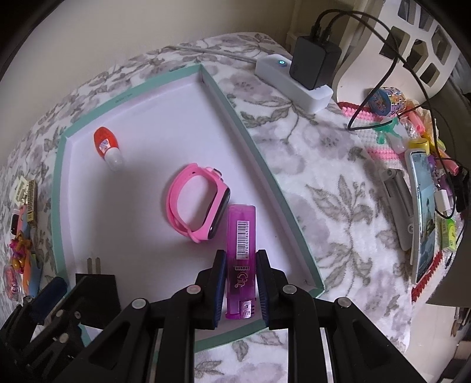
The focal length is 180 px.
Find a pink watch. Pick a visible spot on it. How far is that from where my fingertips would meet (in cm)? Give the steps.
Where the fingertips would meet: at (240, 257), depth ≈ 12.9 cm
Pink watch: at (206, 232), depth ≈ 13.2 cm
Ahead = object depth - fingertip depth = 13.2 - 12.9 = 0.3 cm
Right of the fingertips ≈ -2.5 cm
Down from the fingertips ≈ -1.9 cm
Distance = √(ahead² + right² + down²) = √(0.3² + (-2.5)² + (-1.9)²) = 3.2 cm
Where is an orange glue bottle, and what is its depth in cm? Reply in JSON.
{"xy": [107, 146], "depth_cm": 15.3}
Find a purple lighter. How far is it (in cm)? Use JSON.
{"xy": [241, 216], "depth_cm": 12.5}
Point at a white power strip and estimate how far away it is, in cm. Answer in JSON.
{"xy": [272, 68], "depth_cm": 19.3}
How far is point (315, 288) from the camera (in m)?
0.13
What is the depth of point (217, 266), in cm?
9.9
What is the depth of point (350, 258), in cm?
15.2
